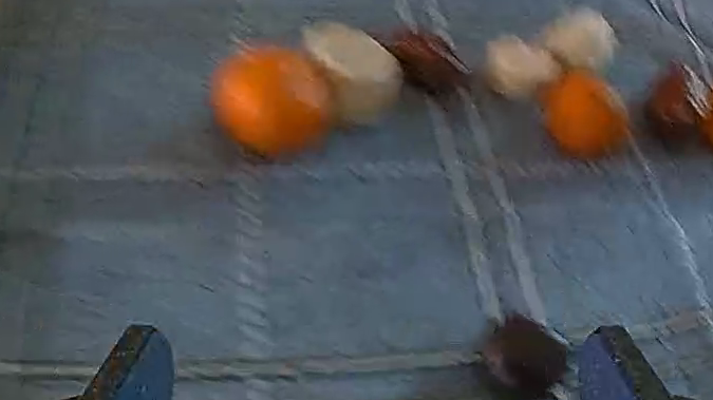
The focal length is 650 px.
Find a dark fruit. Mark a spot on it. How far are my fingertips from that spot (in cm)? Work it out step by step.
Where the fingertips would meet: pixel (375, 329), depth: about 13.1 cm
Dark fruit: pixel (430, 65), depth: about 24.3 cm
Ahead = object depth - fingertip depth = 24.3 - 13.1 = 11.2 cm
Right of the fingertips: about 2.0 cm
Down from the fingertips: about -7.0 cm
Distance = sqrt(ahead^2 + right^2 + down^2) = sqrt(11.2^2 + 2.0^2 + (-7.0)^2) = 13.4 cm
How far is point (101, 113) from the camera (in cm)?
21.0
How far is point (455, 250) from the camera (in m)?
0.202
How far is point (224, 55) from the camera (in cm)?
24.1
